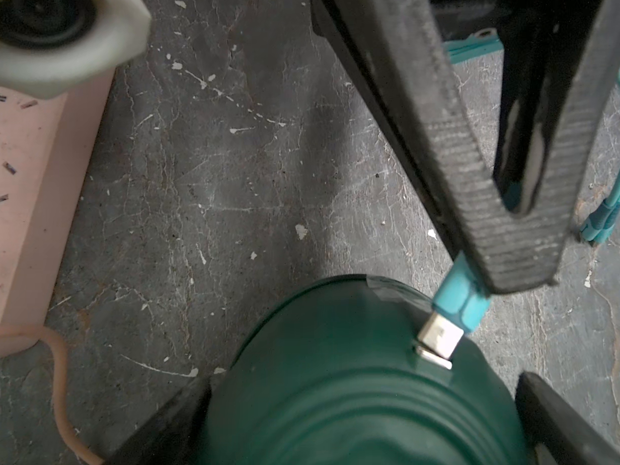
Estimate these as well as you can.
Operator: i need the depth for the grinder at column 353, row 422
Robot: 2.6 inches
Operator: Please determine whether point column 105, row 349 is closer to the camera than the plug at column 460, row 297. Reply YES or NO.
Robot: NO
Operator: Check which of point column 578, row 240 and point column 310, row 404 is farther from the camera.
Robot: Point column 578, row 240
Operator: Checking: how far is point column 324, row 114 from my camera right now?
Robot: 7.4 inches
